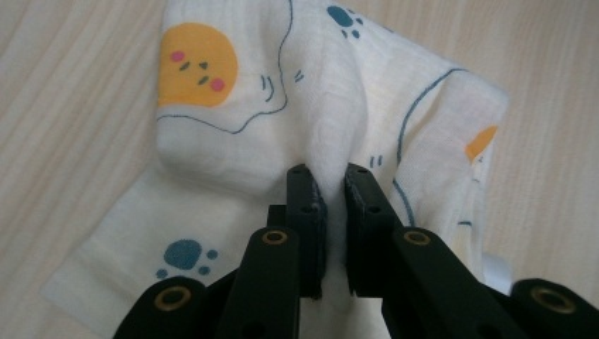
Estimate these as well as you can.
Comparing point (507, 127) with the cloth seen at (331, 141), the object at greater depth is point (507, 127).
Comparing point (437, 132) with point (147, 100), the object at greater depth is point (147, 100).
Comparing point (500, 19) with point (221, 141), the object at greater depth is point (500, 19).
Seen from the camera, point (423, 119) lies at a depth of 9.1 cm.
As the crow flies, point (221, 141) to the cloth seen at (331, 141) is 3.4 cm.
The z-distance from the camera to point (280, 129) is 9.7 cm.
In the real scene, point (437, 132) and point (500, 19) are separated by 9.2 cm, point to point.
